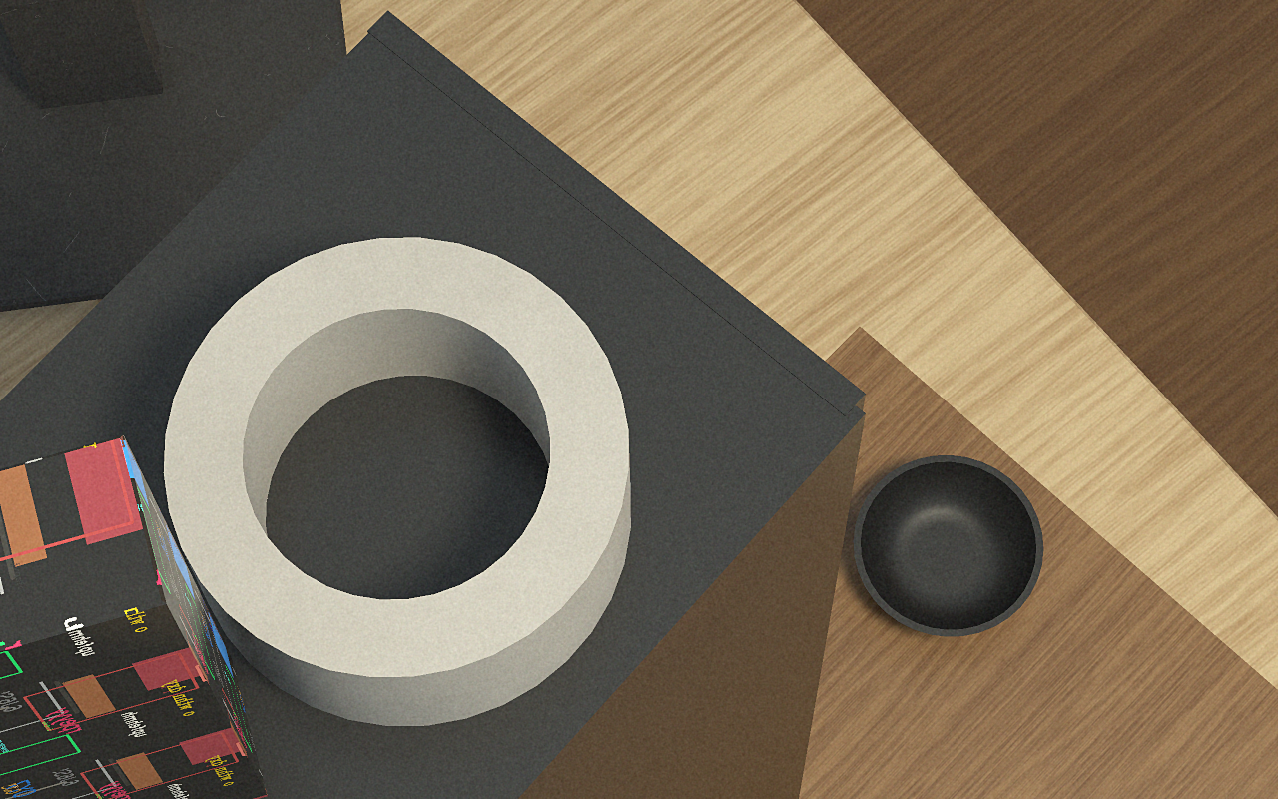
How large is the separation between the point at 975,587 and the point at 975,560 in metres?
0.012

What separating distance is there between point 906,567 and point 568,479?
574 mm

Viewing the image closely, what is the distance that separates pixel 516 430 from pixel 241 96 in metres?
0.607

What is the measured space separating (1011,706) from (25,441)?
0.590 meters

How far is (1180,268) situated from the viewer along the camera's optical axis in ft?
7.787

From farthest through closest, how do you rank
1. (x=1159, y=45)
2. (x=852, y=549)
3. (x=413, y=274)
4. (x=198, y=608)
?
(x=1159, y=45) → (x=852, y=549) → (x=413, y=274) → (x=198, y=608)

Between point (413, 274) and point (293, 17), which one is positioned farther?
point (293, 17)

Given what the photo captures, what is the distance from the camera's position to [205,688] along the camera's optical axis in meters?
0.702

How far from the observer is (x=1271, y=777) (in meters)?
1.310

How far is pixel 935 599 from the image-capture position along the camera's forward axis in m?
1.333

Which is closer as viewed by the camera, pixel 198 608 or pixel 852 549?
pixel 198 608

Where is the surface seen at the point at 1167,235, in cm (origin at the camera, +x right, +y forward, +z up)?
(39.6, 238.3, 12.3)

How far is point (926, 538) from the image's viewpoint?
1342mm

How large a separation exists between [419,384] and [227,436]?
0.236 ft

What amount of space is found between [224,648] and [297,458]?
0.062 m

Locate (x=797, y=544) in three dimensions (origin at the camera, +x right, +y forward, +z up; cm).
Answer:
(4.4, 88.4, -4.0)

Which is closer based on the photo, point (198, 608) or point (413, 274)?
point (198, 608)

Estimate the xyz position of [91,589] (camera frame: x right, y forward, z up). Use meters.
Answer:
(-0.110, 0.641, -0.038)

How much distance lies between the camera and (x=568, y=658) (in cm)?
81.5

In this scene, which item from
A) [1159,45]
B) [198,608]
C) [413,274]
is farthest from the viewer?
[1159,45]

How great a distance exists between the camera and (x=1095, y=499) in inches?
53.24

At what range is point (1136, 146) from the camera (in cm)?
240.8

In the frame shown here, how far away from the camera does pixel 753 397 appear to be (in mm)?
839
